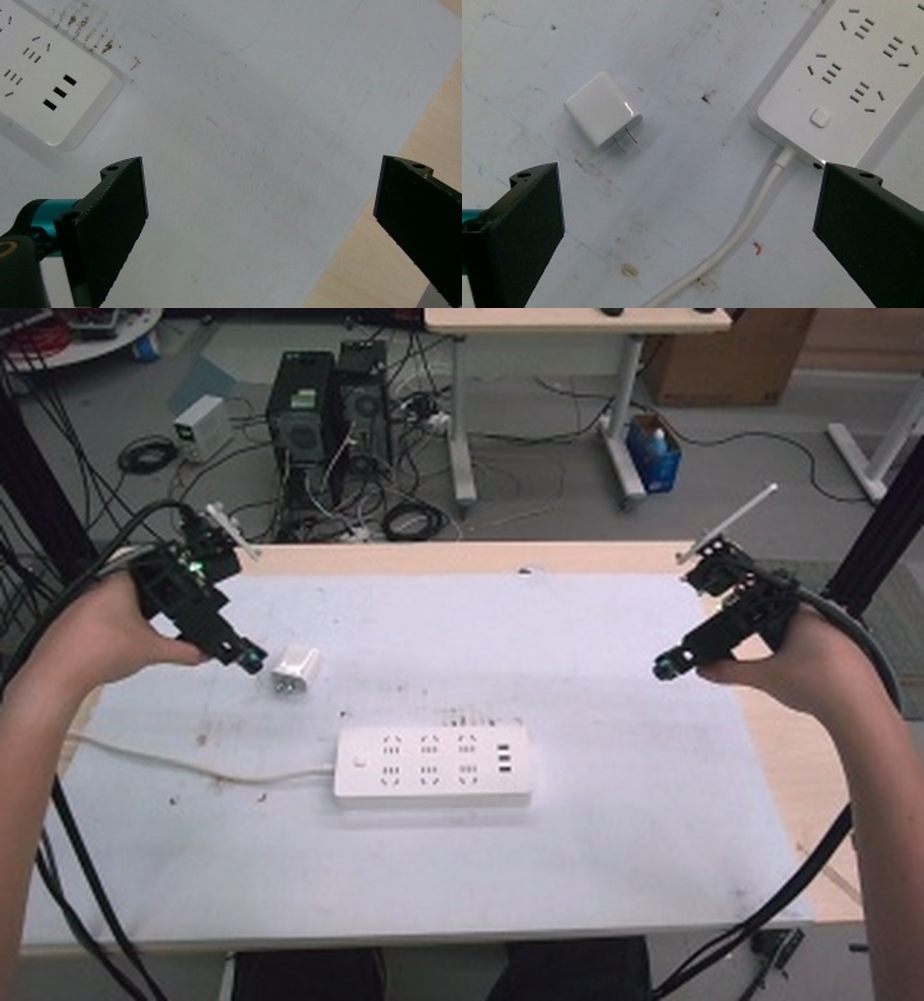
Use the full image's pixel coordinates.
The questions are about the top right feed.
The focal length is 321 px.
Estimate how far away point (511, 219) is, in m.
0.07
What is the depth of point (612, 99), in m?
0.26
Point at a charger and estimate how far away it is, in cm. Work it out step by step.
Position in the image: (603, 111)
Edge pixels: (583, 85), (620, 134)
Size in the image = √((620 − 583)² + (134 − 85)²) = 61 px
Real size ≈ 5.1 cm
Depth = focal length × real size / size in the image = 321 × 5.1 / 61 = 26.8 cm
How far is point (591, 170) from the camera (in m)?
0.28
